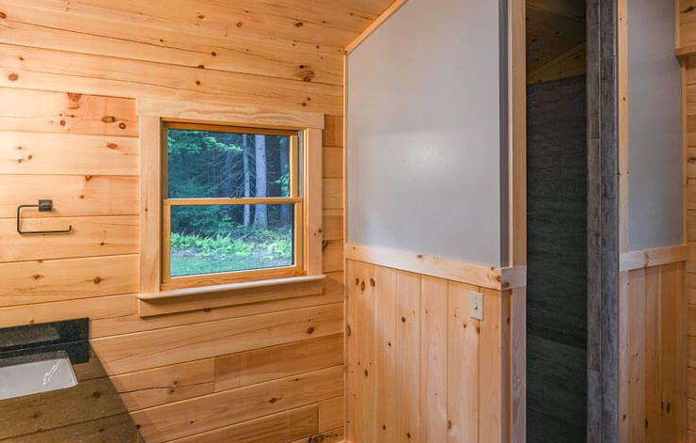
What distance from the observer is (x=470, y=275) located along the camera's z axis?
2189 millimetres

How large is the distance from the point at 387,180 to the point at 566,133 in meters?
1.31

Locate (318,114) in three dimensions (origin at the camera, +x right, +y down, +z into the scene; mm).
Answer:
(-174, -609, 2853)

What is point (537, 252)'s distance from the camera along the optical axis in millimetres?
3455

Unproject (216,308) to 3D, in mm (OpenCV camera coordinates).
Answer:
(-673, 436, 2582)

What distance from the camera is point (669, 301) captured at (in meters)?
2.91

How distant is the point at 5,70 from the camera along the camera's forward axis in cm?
200

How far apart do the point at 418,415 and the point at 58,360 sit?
1.64m

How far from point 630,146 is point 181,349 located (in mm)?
2450

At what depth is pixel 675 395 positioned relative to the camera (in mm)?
2996

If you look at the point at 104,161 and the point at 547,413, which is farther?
the point at 547,413

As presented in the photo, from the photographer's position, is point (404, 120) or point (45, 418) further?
point (404, 120)

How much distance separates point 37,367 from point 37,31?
4.52 feet

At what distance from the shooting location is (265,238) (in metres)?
2.81

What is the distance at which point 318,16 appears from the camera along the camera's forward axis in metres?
2.57

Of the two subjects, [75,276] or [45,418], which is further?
[75,276]

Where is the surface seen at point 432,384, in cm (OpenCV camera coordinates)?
(39, 76, 246)

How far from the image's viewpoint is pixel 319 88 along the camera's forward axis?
2.86m

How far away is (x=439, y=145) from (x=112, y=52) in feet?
5.04

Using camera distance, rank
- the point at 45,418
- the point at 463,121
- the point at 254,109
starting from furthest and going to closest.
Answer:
the point at 254,109 > the point at 463,121 > the point at 45,418

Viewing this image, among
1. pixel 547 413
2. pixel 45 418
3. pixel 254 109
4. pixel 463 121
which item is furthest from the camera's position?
pixel 547 413

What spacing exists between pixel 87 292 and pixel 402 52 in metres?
1.87

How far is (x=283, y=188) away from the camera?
9.38ft
